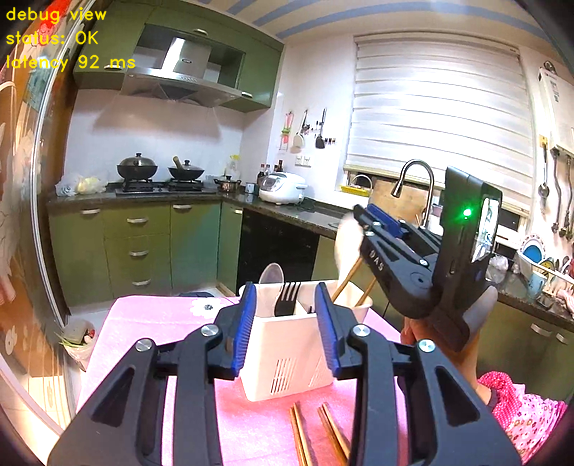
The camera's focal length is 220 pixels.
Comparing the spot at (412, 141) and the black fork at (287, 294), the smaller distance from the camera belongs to the black fork at (287, 294).
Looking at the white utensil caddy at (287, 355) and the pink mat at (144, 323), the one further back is the pink mat.
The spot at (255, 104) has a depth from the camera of 68.9 inches.
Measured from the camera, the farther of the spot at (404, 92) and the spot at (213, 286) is the spot at (213, 286).
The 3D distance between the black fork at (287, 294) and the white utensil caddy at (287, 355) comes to 2.9 inches.
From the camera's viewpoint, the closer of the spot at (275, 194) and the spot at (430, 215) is the spot at (430, 215).
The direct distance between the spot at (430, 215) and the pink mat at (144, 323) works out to 55.8 inches.
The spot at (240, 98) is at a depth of 63.3 inches.
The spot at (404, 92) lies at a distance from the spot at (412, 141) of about 15.3 inches.
